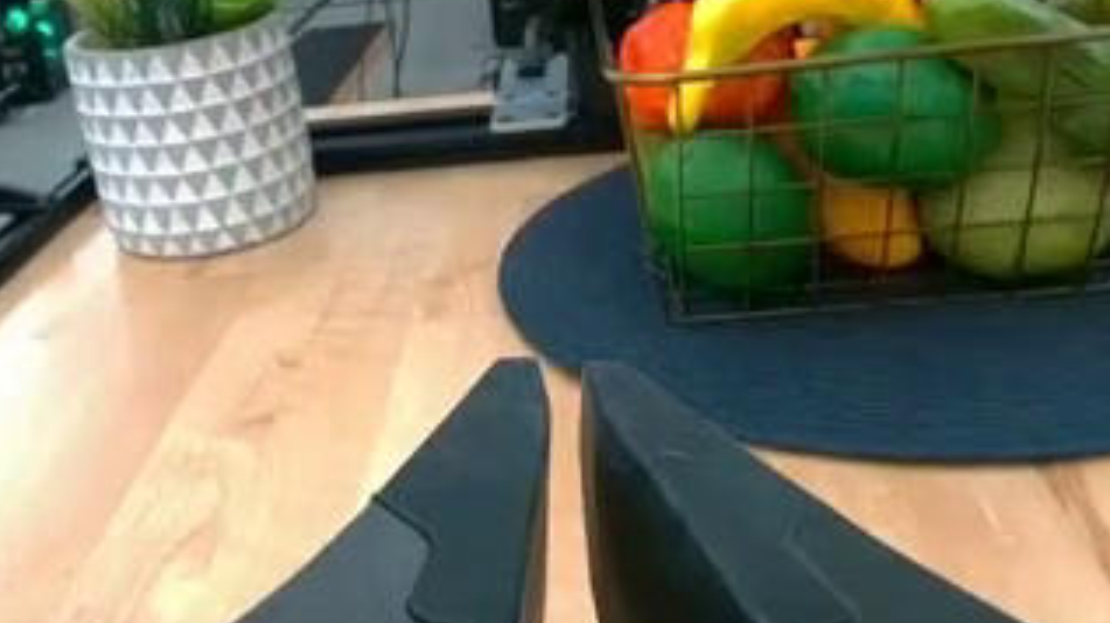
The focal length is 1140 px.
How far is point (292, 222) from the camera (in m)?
0.685
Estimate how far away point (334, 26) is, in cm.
509.3
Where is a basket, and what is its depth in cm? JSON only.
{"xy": [1020, 176], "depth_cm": 46.0}
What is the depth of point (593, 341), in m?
0.501
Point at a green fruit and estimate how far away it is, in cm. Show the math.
Pixel: (726, 194)
Opposite edges: (646, 211), (814, 211)
Size in the image = 814 − 646 = 168 px
Physical size ≈ 7.1 cm
Depth = focal length × physical size ÷ size in the image = 1140 × 7.1 ÷ 168 = 48.2 cm
